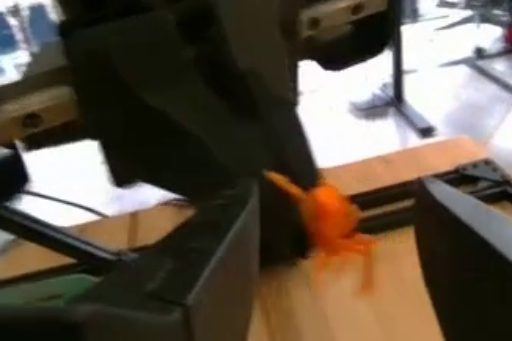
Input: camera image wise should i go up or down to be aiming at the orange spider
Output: down
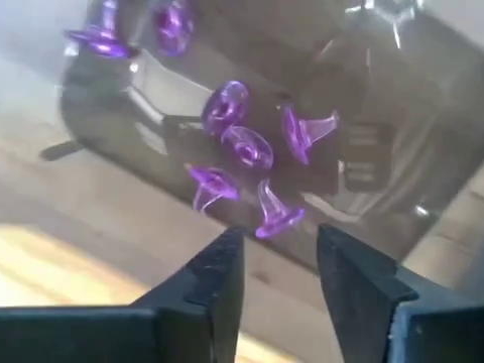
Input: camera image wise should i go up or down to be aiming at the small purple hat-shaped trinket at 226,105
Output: up
